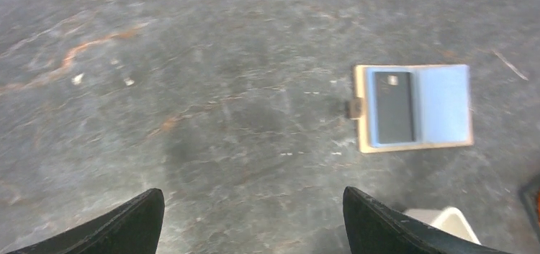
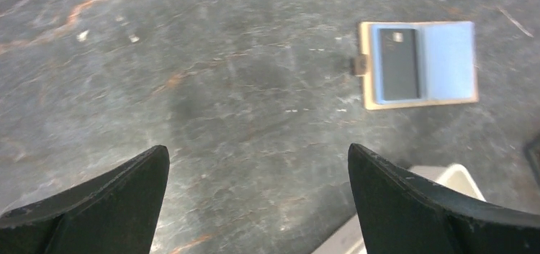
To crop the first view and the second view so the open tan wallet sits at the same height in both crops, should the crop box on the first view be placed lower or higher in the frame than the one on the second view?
lower

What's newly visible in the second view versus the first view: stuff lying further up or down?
down

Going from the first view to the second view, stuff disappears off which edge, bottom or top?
top

